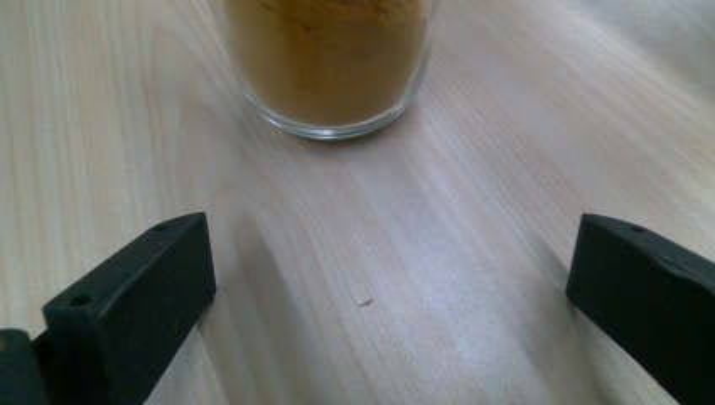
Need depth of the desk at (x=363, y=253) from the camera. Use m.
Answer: Approx. 0.14 m.
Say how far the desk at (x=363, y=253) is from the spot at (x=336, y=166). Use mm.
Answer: Approx. 40 mm.
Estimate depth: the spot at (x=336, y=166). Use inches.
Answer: Approx. 6 in.
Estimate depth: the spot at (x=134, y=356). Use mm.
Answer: Approx. 69 mm.
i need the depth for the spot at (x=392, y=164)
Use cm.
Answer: Approx. 15 cm.
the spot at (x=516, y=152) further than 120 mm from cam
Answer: Yes.
